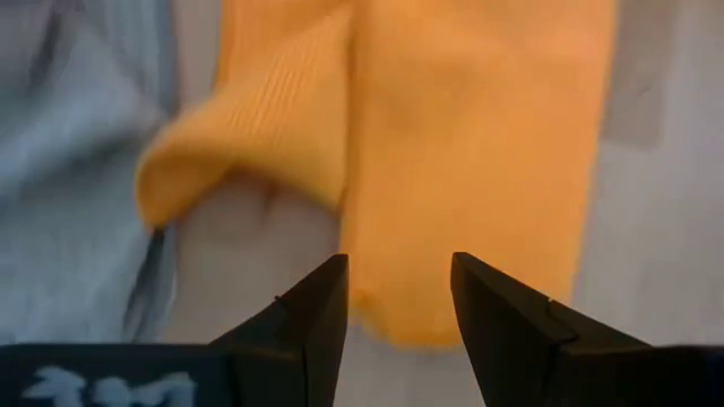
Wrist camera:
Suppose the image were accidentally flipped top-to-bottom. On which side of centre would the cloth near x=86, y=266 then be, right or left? Left.
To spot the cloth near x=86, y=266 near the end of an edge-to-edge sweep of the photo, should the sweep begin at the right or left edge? Right.
